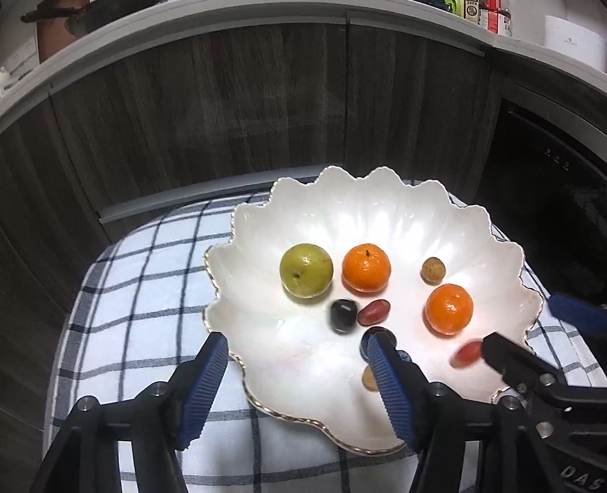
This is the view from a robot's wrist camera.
**Is the spot at pixel (503, 146) more distant from the camera than 25 centimeters? Yes or no?**
yes

**What depth does the camera see the spot at pixel (470, 170) at? Reply in plain English.**
The distance between the lens and the spot at pixel (470, 170) is 63.6 centimeters.

**Measure how far the spot at pixel (470, 170) and the spot at pixel (222, 330) are from each other. Reply in plain English.**
Going straight from the spot at pixel (470, 170) to the spot at pixel (222, 330) covers 76.1 centimeters.

